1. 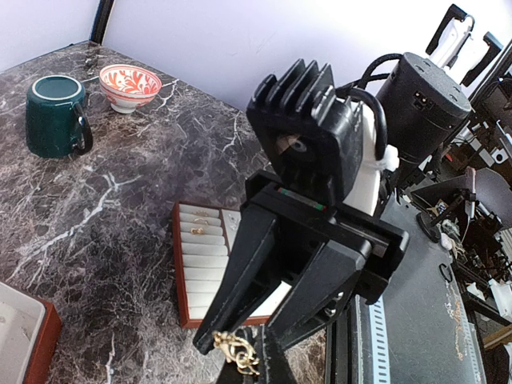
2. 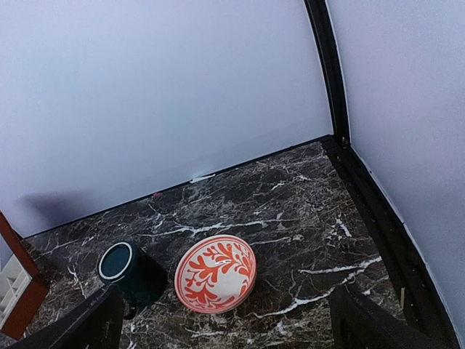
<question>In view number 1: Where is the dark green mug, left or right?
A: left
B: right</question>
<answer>A</answer>
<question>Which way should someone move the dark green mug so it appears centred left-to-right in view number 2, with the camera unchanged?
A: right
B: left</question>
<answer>A</answer>
